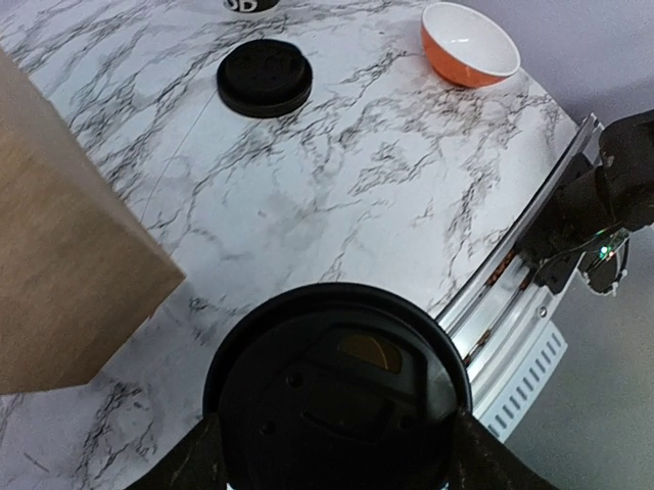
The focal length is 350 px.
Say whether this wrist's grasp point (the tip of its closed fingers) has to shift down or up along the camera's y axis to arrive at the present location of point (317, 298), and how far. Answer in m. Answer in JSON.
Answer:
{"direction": "up", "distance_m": 0.039}

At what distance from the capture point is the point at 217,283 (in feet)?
0.789

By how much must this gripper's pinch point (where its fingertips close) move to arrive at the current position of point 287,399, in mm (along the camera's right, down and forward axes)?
(-14, -10, 1)

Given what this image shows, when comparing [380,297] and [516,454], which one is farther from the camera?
[516,454]

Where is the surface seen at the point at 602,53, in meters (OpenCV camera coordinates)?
(0.369, -0.272, 0.319)

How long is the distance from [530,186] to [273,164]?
0.854 feet

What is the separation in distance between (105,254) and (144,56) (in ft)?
0.901

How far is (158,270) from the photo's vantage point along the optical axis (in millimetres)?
190

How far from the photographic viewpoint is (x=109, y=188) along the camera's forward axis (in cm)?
22.3

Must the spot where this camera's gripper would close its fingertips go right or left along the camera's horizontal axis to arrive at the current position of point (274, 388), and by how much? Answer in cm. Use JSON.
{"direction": "left", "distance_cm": 1.8}

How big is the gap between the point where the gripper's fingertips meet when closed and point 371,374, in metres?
0.021

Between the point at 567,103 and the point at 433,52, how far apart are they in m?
0.286

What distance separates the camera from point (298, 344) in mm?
98

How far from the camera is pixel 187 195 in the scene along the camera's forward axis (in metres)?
0.254

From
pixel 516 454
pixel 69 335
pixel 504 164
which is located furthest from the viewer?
pixel 504 164

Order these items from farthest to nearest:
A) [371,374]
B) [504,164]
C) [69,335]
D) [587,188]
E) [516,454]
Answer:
1. [504,164]
2. [587,188]
3. [516,454]
4. [69,335]
5. [371,374]

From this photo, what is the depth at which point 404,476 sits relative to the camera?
8.7 cm

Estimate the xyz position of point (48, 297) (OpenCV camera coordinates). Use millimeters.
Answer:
(-121, 20, 112)

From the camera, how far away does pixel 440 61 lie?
0.988ft

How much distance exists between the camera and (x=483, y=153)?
31.7cm

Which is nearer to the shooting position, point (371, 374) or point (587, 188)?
point (371, 374)

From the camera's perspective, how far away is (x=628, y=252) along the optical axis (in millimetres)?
329

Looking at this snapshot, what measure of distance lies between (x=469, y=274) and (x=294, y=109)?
0.689 feet

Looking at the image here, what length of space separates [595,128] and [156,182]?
21.99 inches

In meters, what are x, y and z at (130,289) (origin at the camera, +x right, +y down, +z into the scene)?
(-0.116, 0.022, 0.174)

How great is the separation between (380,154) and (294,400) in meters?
0.244

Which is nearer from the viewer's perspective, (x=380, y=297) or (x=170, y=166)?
(x=380, y=297)
